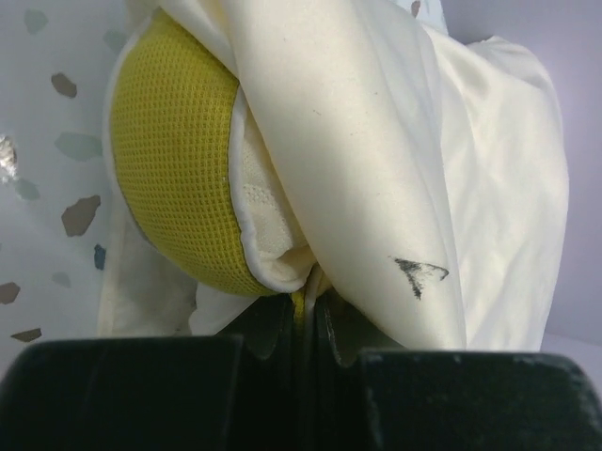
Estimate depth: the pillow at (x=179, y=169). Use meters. 0.082
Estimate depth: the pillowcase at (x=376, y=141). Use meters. 0.078
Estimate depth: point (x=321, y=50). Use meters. 0.074
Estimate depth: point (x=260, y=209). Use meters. 0.082
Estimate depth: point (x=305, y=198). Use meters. 0.081
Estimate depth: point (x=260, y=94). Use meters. 0.074
